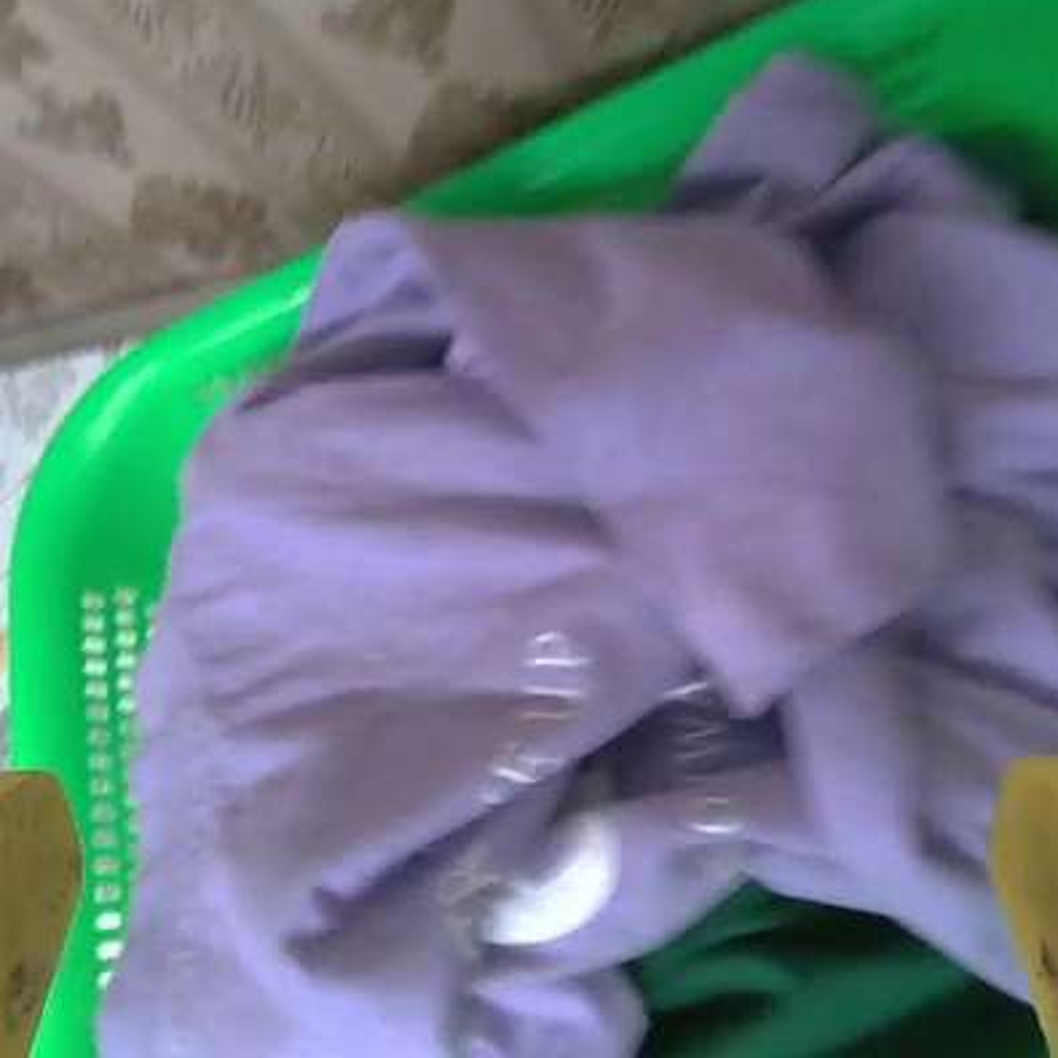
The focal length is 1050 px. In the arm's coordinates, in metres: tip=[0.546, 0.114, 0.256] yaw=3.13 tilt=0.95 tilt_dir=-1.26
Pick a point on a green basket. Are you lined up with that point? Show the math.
Green basket: at (129, 443)
Where the gripper would land, going straight down: (786, 852)
Gap right in the picture: about -0.207 m
Gap up in the picture: about 0.135 m
Picture right, in the arm's axes = (cos(yaw), sin(yaw)) = (cos(3.13), sin(3.13)) = (-1.000, 0.012)
Picture up, in the arm's axes = (-sin(yaw), cos(yaw)) = (-0.012, -1.000)
Move = gap right * picture right + gap up * picture up = -0.207 * (-1.000, 0.012) + 0.135 * (-0.012, -1.000) = (0.205, -0.137) m
Target = tip + move = (0.546, 0.114) + (0.205, -0.137) = (0.751, -0.023) m
Distance to move = sqrt(0.205^2 + (-0.137)^2) = 0.247 m
Lined up (within 0.02 m)? 0.247 >= 0.02, so no
